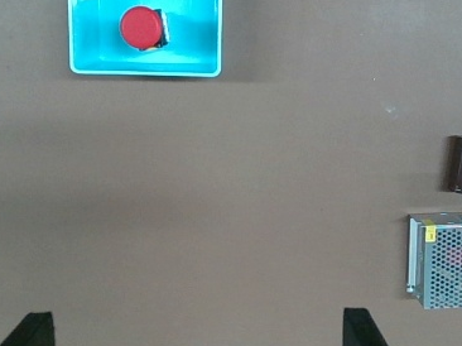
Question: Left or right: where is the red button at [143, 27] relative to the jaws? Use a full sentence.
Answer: The lateral correction needed for the red button at [143, 27] is to the left.

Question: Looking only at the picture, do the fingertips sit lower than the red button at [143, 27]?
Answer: Yes.

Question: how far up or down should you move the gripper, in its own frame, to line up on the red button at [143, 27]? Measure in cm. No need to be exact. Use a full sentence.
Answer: In the gripper's frame, the red button at [143, 27] sits relative to its pointing line, up or down, at 14 centimeters up.

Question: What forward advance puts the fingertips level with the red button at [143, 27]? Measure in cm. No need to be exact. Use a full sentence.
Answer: The fingertips would draw even with the red button at [143, 27] after a forward move of 30 centimeters.

